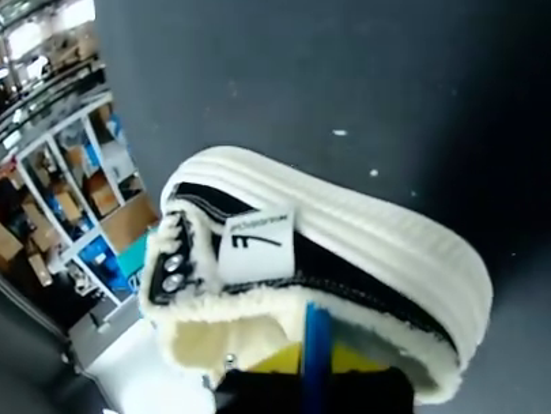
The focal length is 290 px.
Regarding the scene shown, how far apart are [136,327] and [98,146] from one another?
2511 millimetres

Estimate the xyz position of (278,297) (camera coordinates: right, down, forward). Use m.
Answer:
(0.001, 0.033, 0.100)

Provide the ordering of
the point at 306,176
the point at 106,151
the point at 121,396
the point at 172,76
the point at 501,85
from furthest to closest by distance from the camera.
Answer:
the point at 121,396 → the point at 106,151 → the point at 172,76 → the point at 306,176 → the point at 501,85

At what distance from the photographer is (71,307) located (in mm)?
3137

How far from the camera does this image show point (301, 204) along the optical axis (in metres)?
0.128

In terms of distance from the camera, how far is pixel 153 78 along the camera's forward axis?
9.60 inches

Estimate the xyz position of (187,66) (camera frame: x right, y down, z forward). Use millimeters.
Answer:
(-67, -104, 186)

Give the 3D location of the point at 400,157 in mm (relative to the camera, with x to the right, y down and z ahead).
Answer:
(48, -20, 103)

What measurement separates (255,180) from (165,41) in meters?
0.149

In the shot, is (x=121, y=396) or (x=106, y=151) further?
(x=121, y=396)

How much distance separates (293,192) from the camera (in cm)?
13.6

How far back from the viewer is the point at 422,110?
0.282 feet

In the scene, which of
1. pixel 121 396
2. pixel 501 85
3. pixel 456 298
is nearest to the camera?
pixel 501 85

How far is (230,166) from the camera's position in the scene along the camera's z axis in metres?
0.168

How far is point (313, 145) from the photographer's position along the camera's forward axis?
0.450 feet

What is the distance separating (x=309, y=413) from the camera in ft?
0.221

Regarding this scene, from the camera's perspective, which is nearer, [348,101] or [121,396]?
[348,101]

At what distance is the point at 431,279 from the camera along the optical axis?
0.084 meters

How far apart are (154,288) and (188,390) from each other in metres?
3.635

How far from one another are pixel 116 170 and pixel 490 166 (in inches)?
111.59

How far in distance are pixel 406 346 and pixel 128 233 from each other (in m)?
2.613

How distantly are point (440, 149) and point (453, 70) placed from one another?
1.18 inches

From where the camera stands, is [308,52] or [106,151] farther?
[106,151]
